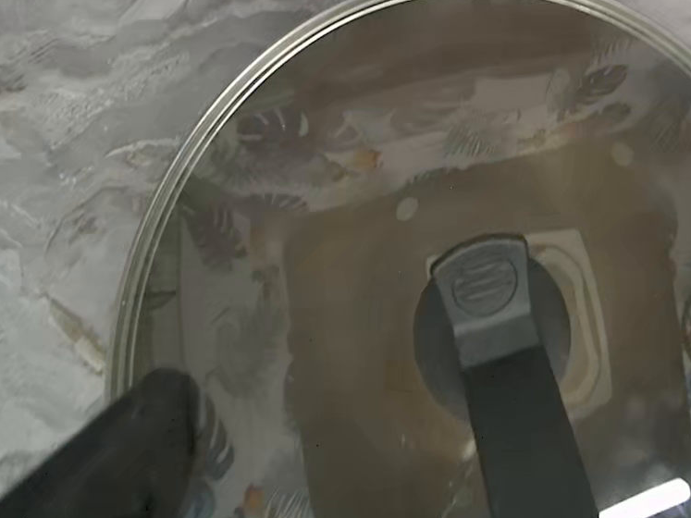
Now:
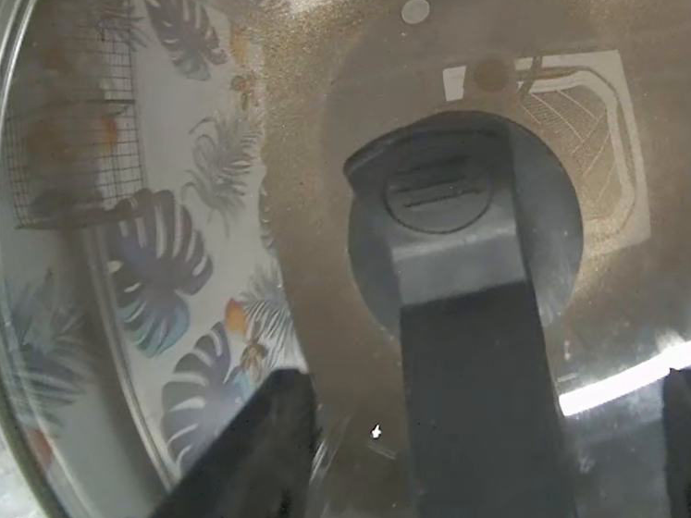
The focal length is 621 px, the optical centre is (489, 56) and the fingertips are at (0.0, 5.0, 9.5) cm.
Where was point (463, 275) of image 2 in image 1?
[502, 343]
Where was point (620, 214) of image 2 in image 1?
[587, 383]
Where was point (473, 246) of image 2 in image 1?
[508, 321]
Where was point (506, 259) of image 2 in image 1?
[528, 329]
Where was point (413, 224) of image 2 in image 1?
[469, 308]
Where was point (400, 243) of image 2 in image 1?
[459, 322]
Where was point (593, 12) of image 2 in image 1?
[554, 198]
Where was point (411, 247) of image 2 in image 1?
[467, 324]
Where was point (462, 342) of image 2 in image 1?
[510, 389]
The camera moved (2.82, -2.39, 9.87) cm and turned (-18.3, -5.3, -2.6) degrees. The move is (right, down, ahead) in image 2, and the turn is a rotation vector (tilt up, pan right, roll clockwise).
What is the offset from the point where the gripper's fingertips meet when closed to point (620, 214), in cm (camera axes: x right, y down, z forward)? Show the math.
In image 1: (587, 383)
Lens distortion: small, but non-square pixels can throw off triangulation
Depth ≈ 26.5 cm
Right of the camera ≈ 5.6 cm
Down from the camera ≈ 6.3 cm
Offset = (right, down, depth) - fingertips = (5.6, 6.3, 26.5) - (0.0, 5.0, 9.5) = (5.6, 1.3, 17.0) cm
Would closing now pinch that exact spot? no
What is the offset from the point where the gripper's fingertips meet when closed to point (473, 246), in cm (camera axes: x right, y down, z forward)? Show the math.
In image 1: (508, 321)
Lens distortion: small, but non-square pixels can throw off triangulation
Depth ≈ 13.8 cm
Right of the camera ≈ -0.4 cm
Down from the camera ≈ 3.9 cm
Offset = (right, down, depth) - fingertips = (-0.4, 3.9, 13.8) - (0.0, 5.0, 9.5) = (-0.4, -1.1, 4.3) cm
Would closing now pinch that exact spot? no
